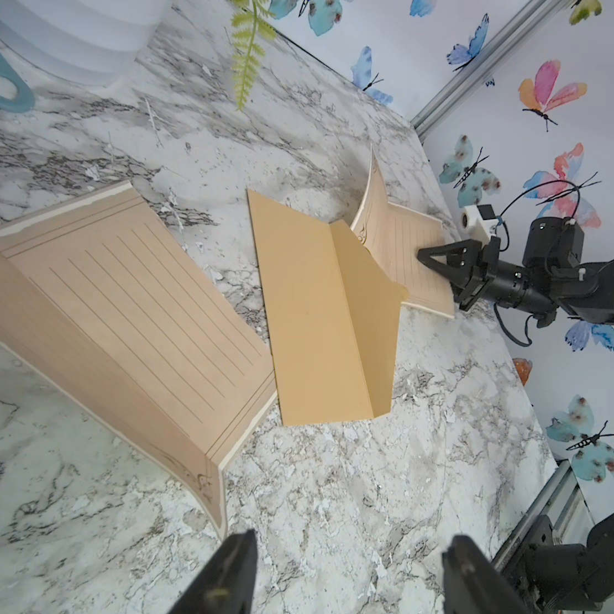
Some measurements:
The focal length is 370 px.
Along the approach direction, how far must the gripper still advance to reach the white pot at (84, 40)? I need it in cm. Approx. 24 centimetres.
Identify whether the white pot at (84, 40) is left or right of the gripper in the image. Left.
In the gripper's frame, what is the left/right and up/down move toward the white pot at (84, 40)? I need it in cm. Left 17 centimetres and up 14 centimetres.
